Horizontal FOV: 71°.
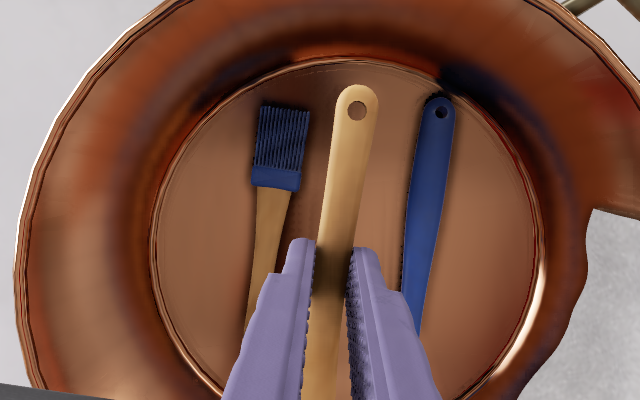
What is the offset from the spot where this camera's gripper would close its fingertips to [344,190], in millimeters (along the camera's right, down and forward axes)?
(6, -35, -14)

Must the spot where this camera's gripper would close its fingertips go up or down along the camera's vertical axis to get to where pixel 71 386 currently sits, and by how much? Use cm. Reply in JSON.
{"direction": "down", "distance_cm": 7.7}

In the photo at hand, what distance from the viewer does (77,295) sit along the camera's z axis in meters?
0.271

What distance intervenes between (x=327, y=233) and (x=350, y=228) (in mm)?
10

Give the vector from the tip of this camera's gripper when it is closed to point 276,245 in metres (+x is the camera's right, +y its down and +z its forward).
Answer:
(-0.037, 0.003, 0.125)

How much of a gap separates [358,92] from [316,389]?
136 mm

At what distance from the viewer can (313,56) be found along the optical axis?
1.044 feet

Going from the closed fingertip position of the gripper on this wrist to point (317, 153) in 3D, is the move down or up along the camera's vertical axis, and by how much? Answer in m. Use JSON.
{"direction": "up", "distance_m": 0.066}

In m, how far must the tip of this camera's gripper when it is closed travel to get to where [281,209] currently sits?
0.127

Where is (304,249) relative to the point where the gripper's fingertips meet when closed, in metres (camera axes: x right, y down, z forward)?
(-0.011, -0.010, -0.019)

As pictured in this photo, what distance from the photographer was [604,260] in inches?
10.79

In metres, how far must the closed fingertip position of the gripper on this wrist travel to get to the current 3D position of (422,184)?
0.134

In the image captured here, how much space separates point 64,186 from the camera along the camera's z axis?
24.6 centimetres

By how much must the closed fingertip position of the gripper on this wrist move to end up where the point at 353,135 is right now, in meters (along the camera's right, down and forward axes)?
(0.009, -0.058, -0.019)

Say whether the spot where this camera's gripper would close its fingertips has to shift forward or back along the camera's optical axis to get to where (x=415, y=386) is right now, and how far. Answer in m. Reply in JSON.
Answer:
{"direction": "back", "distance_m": 0.100}

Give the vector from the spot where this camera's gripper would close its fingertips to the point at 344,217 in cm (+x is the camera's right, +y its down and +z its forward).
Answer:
(0.6, -2.3, -1.2)

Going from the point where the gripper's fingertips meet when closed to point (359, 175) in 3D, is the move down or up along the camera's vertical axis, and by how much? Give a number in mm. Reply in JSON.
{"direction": "up", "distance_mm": 41}

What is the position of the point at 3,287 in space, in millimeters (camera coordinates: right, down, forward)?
(-248, 68, 349)

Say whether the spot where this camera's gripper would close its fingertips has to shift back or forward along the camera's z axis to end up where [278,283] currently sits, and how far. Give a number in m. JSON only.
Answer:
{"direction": "back", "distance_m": 0.056}
